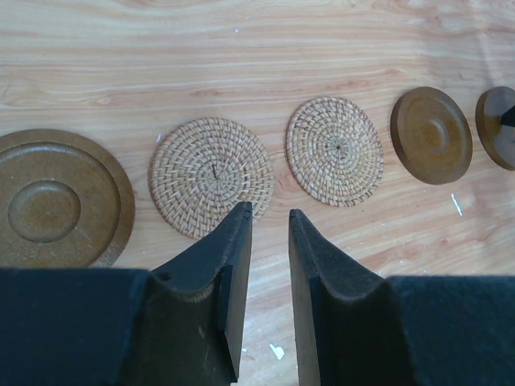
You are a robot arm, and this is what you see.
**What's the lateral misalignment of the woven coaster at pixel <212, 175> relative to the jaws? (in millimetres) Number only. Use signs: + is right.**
-47

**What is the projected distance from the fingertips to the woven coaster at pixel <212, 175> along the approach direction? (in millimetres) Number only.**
95

